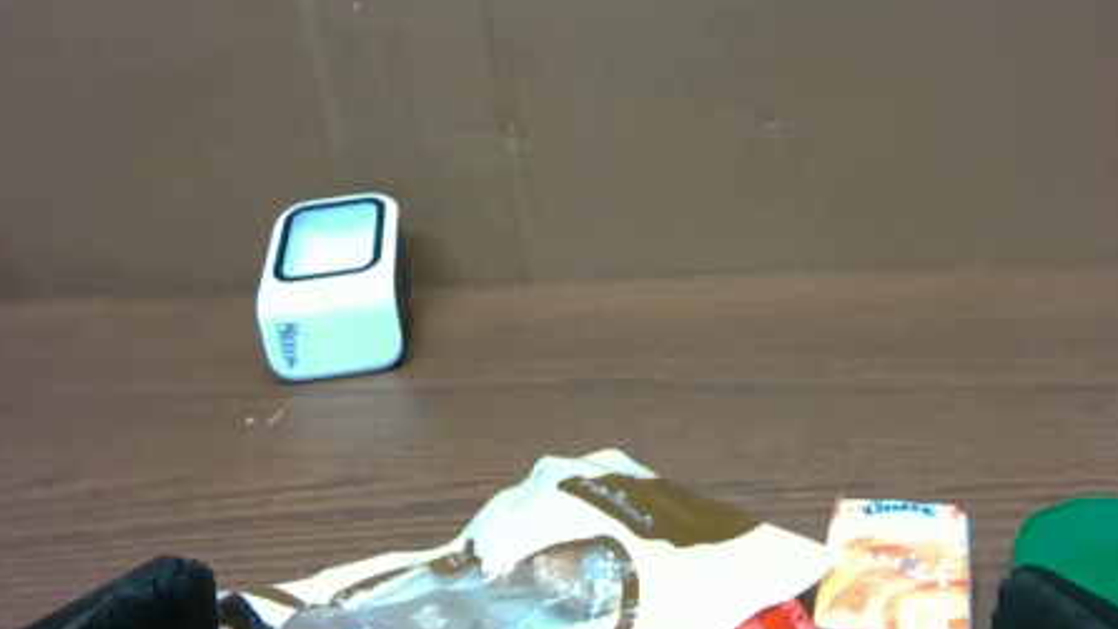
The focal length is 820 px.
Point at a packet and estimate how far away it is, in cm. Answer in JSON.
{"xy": [896, 587], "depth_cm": 29.5}
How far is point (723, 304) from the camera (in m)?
0.58
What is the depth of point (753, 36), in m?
0.55
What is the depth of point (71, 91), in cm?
64.9
